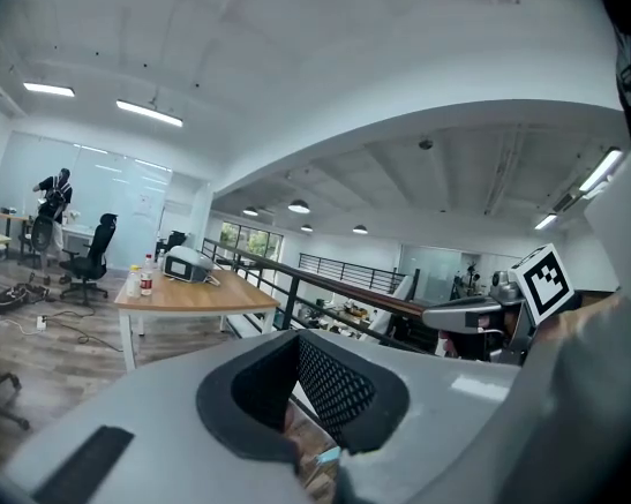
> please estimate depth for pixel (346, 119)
4.1 feet.
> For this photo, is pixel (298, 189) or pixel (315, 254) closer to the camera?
Pixel (298, 189).
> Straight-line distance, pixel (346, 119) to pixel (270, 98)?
7.1 feet.
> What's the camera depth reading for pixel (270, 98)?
7.7 feet.
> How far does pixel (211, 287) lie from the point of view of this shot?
3.8 feet.
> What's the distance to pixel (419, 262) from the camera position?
22.1 feet.
